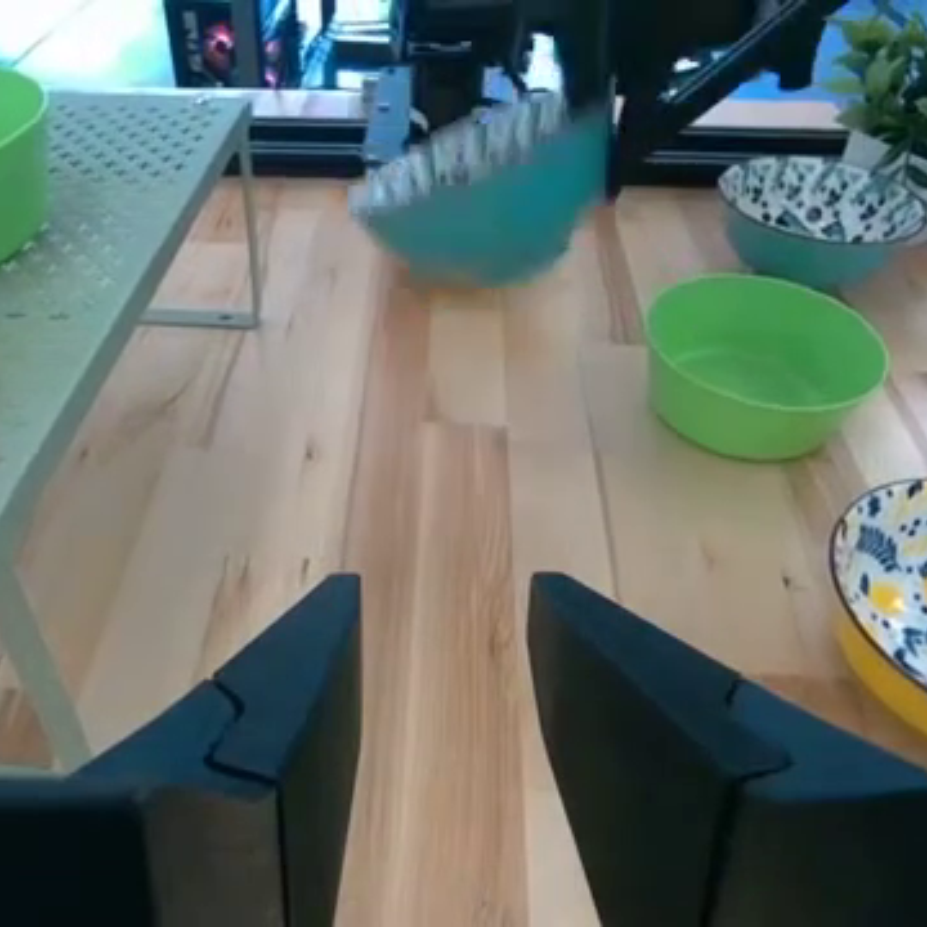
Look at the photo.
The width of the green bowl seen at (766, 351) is 114 millimeters.
